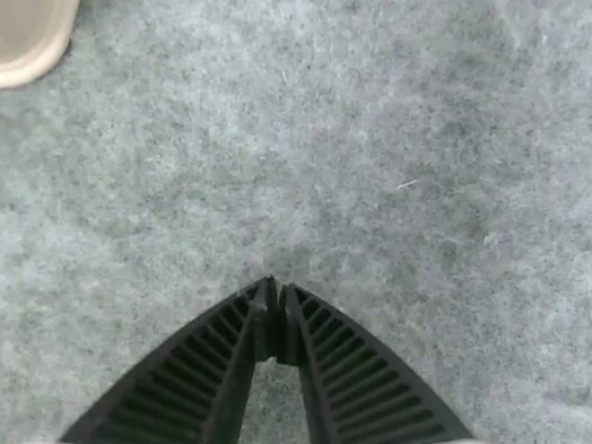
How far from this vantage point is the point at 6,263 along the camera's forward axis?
0.452 ft

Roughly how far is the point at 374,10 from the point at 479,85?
0.04 meters

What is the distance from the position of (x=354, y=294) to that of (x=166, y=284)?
53mm

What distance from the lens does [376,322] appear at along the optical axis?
15.0 cm

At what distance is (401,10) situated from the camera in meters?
0.16

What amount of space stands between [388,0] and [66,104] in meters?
0.10

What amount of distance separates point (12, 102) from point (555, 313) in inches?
6.73

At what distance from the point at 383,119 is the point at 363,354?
81mm

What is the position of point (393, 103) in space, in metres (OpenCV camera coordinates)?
(0.031, -0.037, 0.157)

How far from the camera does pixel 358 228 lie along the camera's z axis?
0.15 metres

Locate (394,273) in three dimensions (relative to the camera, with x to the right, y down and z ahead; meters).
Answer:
(0.030, 0.016, 0.152)

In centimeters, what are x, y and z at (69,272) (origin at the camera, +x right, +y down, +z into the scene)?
(-6.0, 1.4, 14.0)

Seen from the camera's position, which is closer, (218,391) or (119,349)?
(218,391)

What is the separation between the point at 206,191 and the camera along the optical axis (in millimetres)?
147

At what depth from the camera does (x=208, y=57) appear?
15.0 centimetres

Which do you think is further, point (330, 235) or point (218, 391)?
point (330, 235)

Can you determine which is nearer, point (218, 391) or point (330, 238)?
point (218, 391)

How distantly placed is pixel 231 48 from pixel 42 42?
0.166 ft

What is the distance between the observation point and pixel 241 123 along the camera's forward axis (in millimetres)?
150

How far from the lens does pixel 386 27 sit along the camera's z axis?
0.16m

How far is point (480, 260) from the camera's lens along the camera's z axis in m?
0.16
